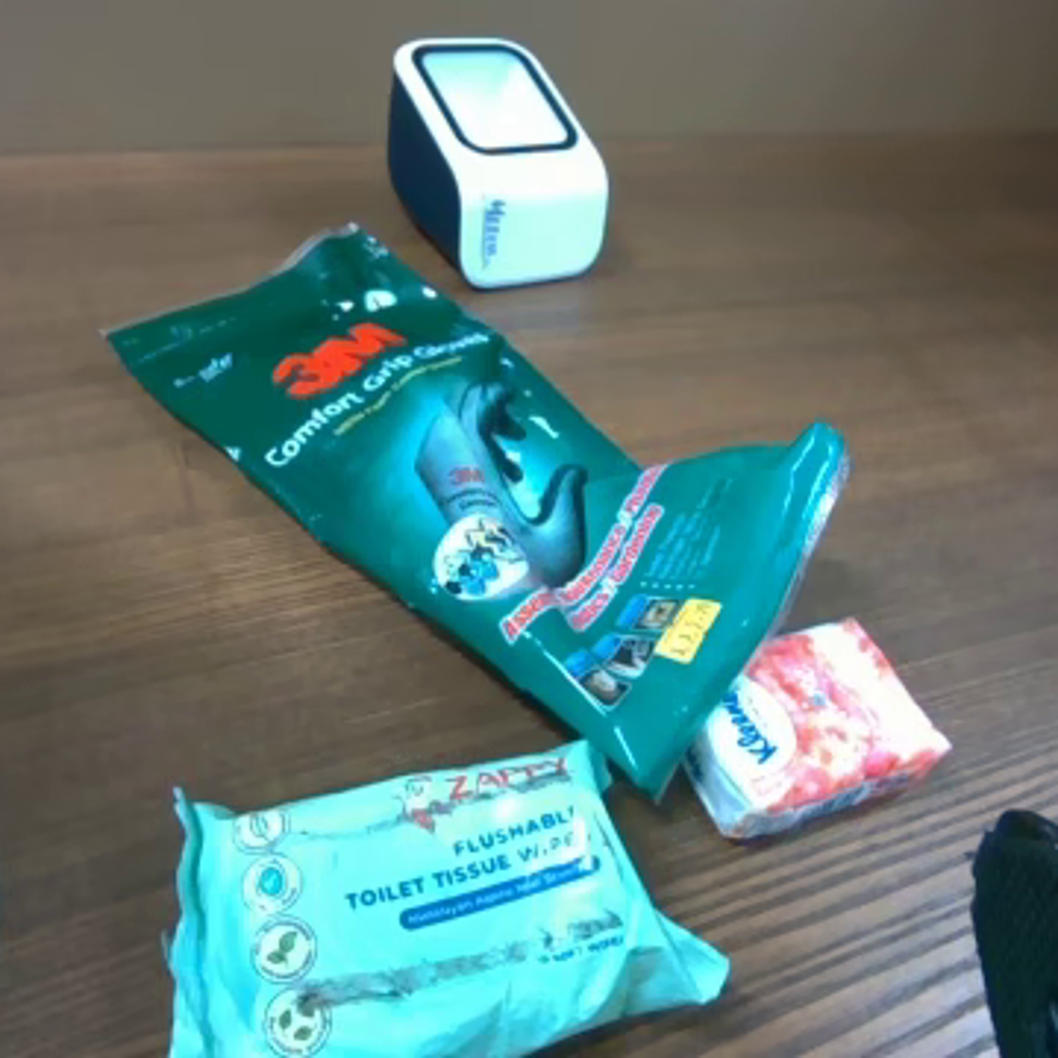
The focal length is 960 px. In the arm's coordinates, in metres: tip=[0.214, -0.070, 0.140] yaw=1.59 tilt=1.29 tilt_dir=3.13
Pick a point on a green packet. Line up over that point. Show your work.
Green packet: at (421, 921)
Going straight down, the gripper lands: below the image
Gap right in the image ~ 0.003 m
Gap up in the image ~ 0.054 m
Image right, in the arm's axes = (cos(yaw), sin(yaw)) = (cos(1.59), sin(1.59)) = (-0.019, 1.000)
Image up, in the arm's axes = (-sin(yaw), cos(yaw)) = (-1.000, -0.019)
Move = gap right * image right + gap up * image up = 0.003 * (-0.019, 1.000) + 0.054 * (-1.000, -0.019) = (-0.054, 0.002) m
Target = tip + move = (0.214, -0.070) + (-0.054, 0.002) = (0.160, -0.068) m
Distance to move = sqrt((-0.054)**2 + 0.002**2) = 0.054 m
Lined up to begin with (within 0.02 m)? 0.054 >= 0.02, so no
